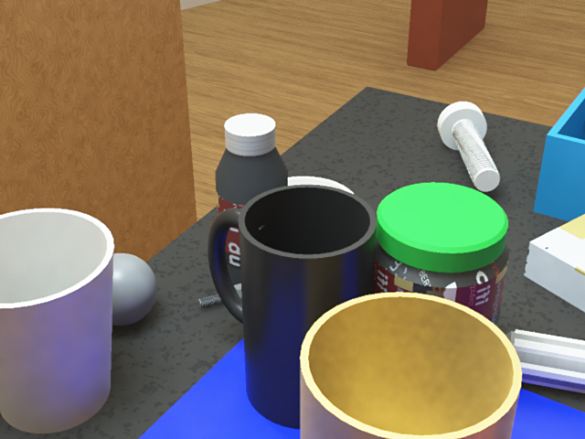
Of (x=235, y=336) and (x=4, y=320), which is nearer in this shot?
(x=4, y=320)

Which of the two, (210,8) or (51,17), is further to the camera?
(210,8)

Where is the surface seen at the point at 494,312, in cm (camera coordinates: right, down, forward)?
(10.2, 4.7, 41.6)

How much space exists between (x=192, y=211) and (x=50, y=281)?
56.5 cm

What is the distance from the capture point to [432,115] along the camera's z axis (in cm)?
74.3

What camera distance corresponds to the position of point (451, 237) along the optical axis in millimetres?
392

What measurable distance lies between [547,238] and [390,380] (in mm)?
192

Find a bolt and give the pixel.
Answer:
(466, 136)

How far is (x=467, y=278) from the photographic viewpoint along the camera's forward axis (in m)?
0.39

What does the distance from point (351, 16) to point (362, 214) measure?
2.99 metres

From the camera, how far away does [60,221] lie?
43.5 centimetres

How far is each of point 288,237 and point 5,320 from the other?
147 mm

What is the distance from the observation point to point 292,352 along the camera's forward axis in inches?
15.72

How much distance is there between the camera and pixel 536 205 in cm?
60.2

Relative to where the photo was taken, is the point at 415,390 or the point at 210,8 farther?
the point at 210,8

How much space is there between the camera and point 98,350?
1.358 ft

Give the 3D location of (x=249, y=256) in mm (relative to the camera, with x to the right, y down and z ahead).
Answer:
(-20, 17, 385)

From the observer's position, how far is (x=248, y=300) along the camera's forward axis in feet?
1.32
